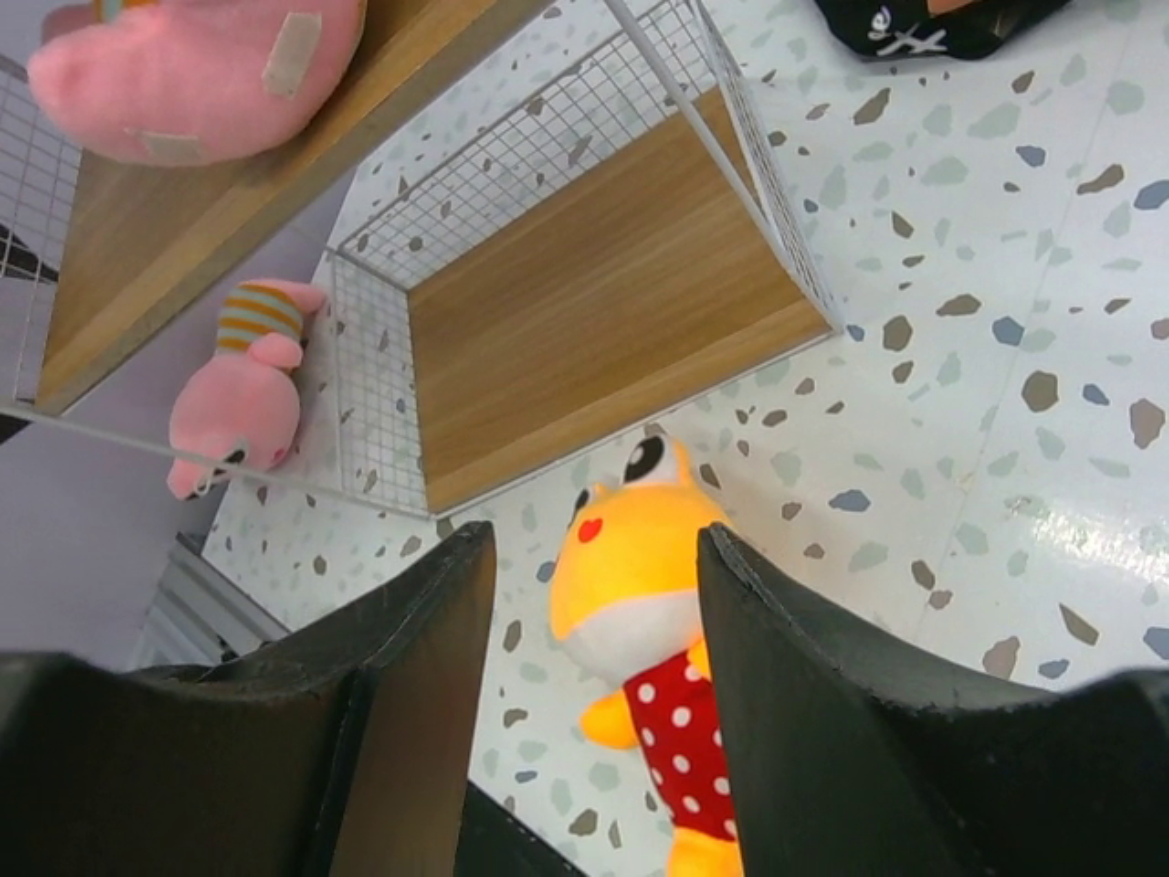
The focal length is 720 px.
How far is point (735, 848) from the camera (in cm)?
29.9
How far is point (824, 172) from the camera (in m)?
0.407
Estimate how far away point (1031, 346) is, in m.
0.327
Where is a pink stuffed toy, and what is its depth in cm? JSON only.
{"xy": [165, 83], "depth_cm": 18.5}
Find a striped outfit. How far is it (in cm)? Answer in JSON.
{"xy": [258, 311], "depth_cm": 60.9}
